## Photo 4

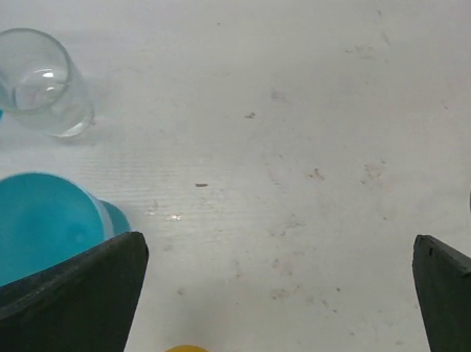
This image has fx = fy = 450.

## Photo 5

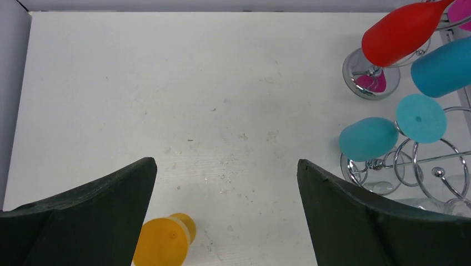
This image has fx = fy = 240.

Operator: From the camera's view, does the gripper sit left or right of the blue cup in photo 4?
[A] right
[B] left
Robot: A
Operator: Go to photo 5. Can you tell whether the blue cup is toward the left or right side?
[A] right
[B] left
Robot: A
